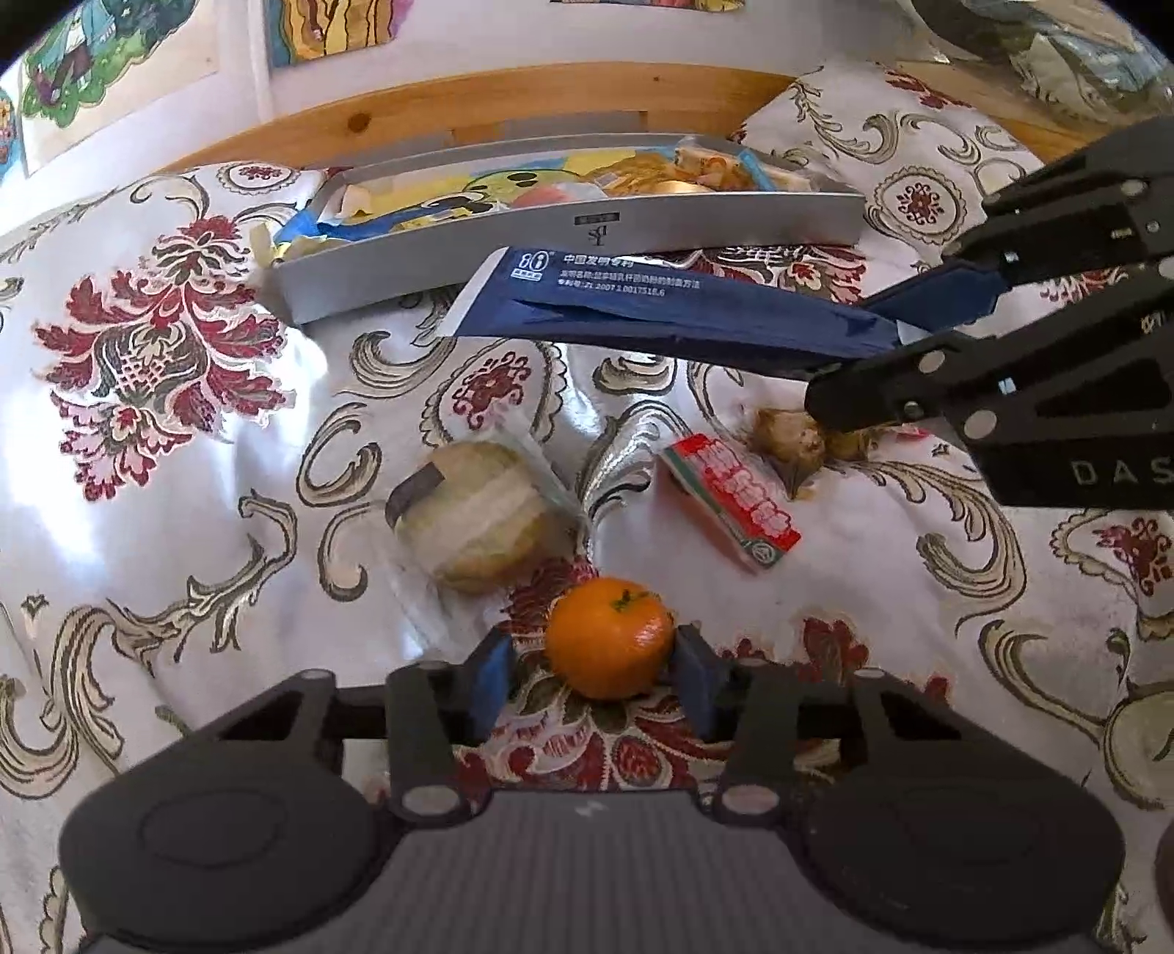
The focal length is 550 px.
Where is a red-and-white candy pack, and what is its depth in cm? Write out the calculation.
Location: (734, 500)
Edges: (683, 437), (784, 554)
Span in the image = √((784 - 683)² + (554 - 437)²) = 155 px
Real span ≈ 5.9 cm
Depth = focal length · real span / span in the image = 550 · 5.9 / 155 = 20.9 cm
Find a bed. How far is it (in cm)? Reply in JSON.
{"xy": [183, 456], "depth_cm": 17.8}
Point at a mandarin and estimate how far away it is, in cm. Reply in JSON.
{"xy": [610, 637], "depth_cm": 14.0}
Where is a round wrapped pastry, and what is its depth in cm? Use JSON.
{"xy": [476, 518], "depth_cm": 16.6}
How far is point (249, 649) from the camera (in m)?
0.145
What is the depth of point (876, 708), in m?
0.078
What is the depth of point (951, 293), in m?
0.116
